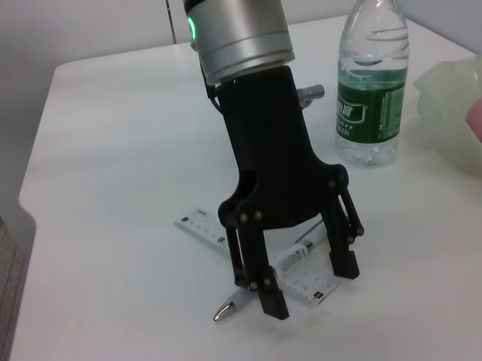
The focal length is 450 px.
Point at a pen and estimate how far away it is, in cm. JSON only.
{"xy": [242, 297], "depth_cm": 31.9}
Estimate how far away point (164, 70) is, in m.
0.71
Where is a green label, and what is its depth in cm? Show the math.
Position in the image: (369, 114)
Edges: (337, 112), (401, 112)
Span in pixels = 401 - 337 = 64 px
Actual span ~ 5.6 cm
Depth = focal length * actual span / span in pixels = 450 * 5.6 / 64 = 39.4 cm
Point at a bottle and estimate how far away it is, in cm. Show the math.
Position in the image: (373, 45)
Edges: (338, 79), (404, 85)
Span in pixels = sqrt((404 - 338)**2 + (85 - 79)**2) = 66 px
Actual span ~ 5.7 cm
Depth = focal length * actual span / span in pixels = 450 * 5.7 / 66 = 38.9 cm
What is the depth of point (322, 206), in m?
0.27
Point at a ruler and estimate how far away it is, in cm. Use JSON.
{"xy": [309, 289], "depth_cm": 32.9}
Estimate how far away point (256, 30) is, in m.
0.24
